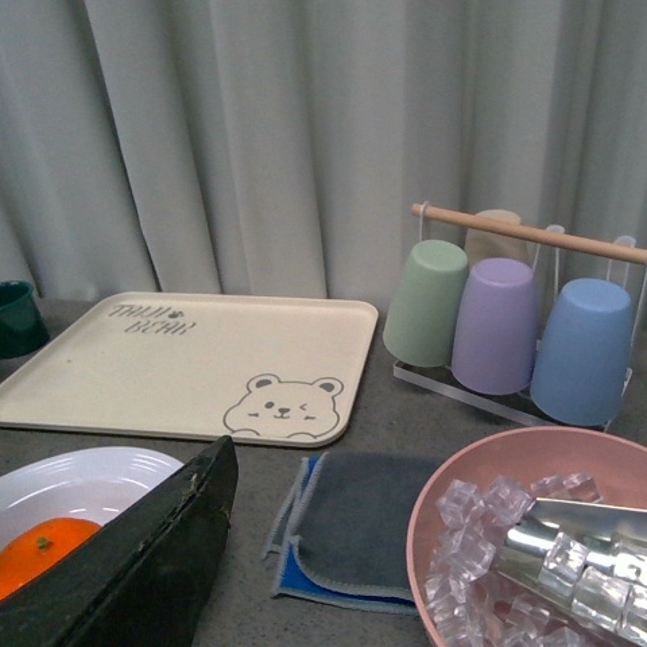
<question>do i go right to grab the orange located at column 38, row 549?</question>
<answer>no</answer>
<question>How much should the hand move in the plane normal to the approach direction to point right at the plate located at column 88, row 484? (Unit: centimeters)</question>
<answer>left: 26.4cm; down: 25.6cm</answer>
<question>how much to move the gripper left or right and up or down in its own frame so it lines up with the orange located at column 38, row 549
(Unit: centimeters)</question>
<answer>left: 24.4cm; down: 22.6cm</answer>
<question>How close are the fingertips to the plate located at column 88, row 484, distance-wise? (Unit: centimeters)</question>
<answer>43.6cm</answer>
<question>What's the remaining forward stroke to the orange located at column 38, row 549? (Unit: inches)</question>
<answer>5.9in</answer>
